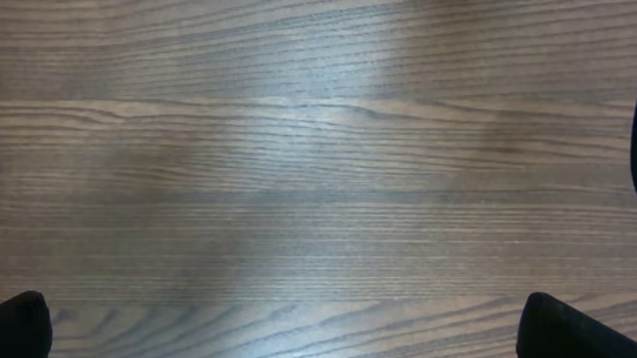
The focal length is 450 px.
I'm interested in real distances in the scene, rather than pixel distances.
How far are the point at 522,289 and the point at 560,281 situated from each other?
1.37 inches

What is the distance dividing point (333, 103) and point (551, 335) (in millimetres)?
285

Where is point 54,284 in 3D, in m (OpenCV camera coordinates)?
(-0.206, 0.083, 0.333)

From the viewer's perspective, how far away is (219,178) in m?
0.346

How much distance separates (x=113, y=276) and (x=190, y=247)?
0.064m

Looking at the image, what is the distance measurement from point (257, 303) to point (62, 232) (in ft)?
0.535

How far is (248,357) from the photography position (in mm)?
364

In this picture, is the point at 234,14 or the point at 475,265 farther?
the point at 475,265

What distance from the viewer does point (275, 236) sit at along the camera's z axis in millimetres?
357

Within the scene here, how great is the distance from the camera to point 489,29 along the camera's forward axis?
369 millimetres

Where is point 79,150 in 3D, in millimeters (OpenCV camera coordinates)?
(-184, -21, 326)

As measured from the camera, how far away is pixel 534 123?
15.08 inches

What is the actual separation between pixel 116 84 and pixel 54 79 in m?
0.047

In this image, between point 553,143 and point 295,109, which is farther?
point 553,143

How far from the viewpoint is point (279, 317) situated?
1.196 feet

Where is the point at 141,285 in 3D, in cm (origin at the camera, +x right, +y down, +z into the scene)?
(-14.0, 8.4, 34.4)

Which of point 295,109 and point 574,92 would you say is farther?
point 574,92

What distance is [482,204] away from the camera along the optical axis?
1.256ft

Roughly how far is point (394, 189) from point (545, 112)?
0.465 feet

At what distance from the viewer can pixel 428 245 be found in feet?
1.243

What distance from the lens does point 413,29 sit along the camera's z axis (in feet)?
1.179
